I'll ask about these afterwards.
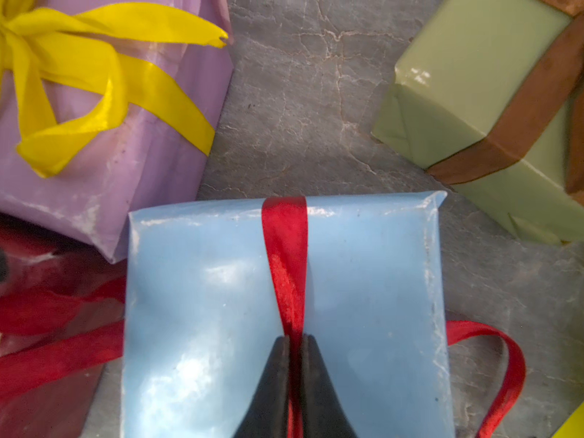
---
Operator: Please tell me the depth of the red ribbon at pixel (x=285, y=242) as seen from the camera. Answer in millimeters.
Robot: approximately 98 mm
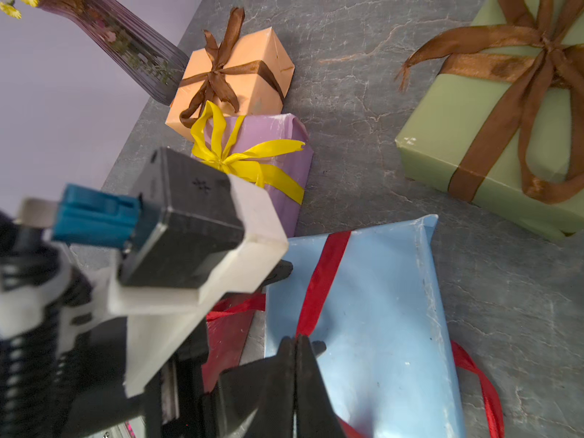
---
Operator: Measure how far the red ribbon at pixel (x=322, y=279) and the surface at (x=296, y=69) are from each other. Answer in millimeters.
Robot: approximately 310 mm
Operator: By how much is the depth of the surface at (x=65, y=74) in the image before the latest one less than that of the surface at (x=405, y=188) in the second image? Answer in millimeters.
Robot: 151 mm
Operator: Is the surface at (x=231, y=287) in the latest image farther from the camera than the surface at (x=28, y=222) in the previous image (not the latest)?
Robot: no
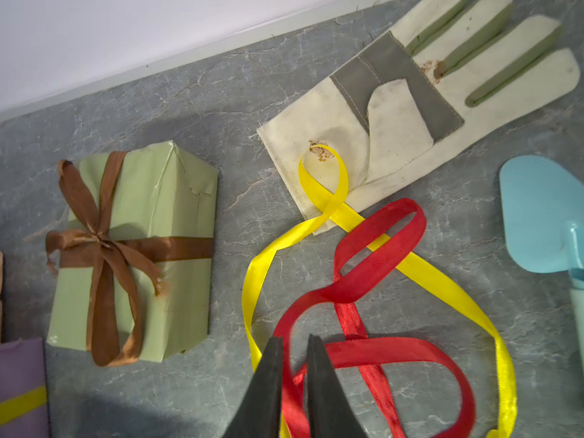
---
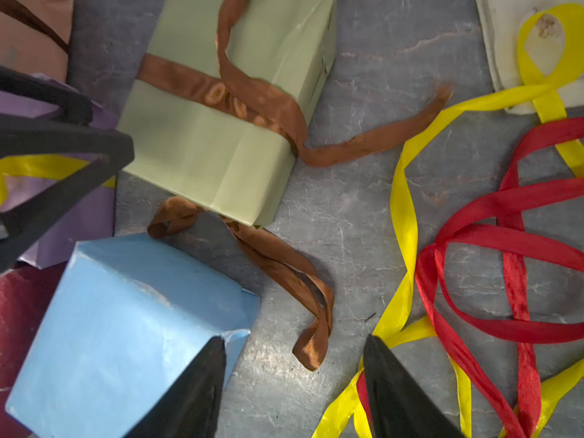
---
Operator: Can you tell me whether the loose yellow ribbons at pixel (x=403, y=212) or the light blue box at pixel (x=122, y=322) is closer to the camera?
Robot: the light blue box
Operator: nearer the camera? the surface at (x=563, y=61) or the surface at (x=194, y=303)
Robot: the surface at (x=194, y=303)
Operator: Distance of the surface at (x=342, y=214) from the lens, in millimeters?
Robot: approximately 231 mm
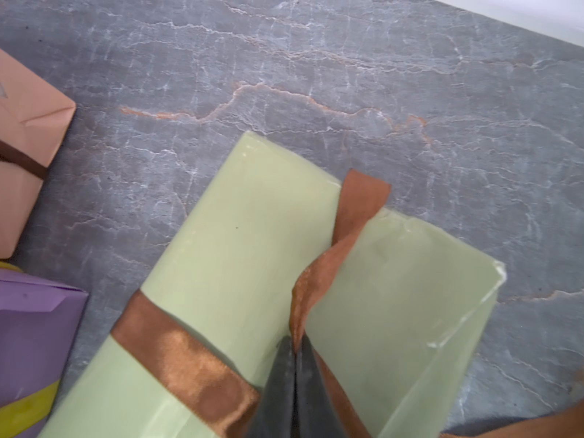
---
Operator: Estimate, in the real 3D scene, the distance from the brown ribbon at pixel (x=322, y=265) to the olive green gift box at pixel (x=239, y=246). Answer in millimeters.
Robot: approximately 37 mm
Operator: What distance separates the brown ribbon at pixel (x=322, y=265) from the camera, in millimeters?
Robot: approximately 103 mm
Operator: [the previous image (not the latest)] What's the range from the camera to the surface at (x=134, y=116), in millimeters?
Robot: approximately 189 mm
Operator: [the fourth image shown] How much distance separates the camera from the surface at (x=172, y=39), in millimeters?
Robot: approximately 186 mm
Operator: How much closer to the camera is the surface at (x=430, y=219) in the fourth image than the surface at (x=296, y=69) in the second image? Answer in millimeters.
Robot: 146 mm
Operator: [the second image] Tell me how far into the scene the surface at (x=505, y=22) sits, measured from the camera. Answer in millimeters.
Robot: approximately 187 mm
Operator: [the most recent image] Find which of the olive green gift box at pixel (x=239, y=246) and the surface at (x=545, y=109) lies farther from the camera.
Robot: the surface at (x=545, y=109)
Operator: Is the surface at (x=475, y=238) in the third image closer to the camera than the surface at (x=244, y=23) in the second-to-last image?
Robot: no
